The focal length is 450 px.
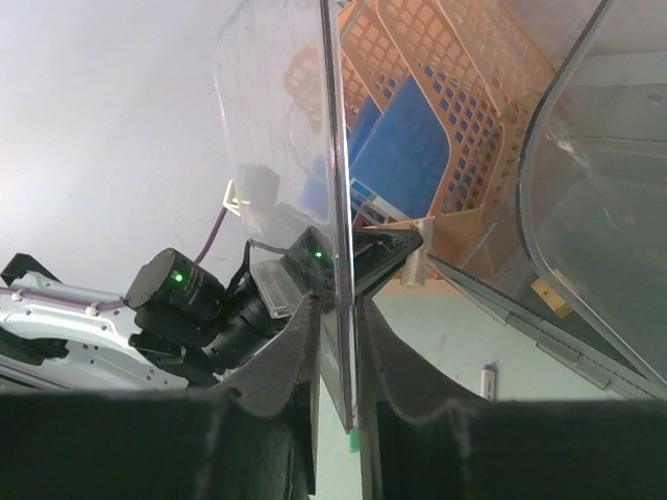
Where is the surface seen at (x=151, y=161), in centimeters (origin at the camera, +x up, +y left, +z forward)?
(17.7, 36.6, 91.2)

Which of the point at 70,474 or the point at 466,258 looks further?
the point at 466,258

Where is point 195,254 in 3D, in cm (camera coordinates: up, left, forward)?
(-1.0, 30.4, 99.9)

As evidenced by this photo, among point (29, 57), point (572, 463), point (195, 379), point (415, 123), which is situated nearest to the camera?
point (572, 463)

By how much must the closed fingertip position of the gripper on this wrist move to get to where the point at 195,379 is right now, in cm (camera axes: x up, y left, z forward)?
(-10.1, 12.8, 26.2)

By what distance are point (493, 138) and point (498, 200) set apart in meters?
0.151

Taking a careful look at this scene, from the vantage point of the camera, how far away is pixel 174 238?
0.973 metres

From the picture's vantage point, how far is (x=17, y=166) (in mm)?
840

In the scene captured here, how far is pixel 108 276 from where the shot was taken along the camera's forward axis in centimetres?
95.1

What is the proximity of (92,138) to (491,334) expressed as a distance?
0.798 m

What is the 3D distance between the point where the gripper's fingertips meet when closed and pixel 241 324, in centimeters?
25.0

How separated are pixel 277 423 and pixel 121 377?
0.639m

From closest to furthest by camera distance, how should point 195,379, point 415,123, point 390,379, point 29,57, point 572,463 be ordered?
point 572,463 → point 390,379 → point 195,379 → point 415,123 → point 29,57

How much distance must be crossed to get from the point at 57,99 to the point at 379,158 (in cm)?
63.3

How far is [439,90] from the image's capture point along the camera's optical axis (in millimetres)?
582

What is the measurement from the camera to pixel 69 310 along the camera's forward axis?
0.455m

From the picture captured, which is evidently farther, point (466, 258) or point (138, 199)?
point (138, 199)

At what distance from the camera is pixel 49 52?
803 mm

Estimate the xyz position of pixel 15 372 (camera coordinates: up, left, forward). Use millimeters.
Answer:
(-231, 601, 856)

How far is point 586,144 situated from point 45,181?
0.905 meters

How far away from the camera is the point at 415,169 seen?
1.976 feet

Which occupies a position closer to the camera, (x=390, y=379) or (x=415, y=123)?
(x=390, y=379)

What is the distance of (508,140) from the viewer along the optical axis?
520 millimetres

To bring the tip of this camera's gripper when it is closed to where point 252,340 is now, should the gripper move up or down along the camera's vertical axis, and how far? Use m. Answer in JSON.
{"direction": "down", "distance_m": 0.060}

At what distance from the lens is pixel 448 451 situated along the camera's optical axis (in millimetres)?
33

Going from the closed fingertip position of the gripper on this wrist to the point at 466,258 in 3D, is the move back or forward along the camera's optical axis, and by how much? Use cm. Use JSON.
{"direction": "forward", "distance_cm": 29.0}

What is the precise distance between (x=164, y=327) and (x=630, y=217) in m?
0.390
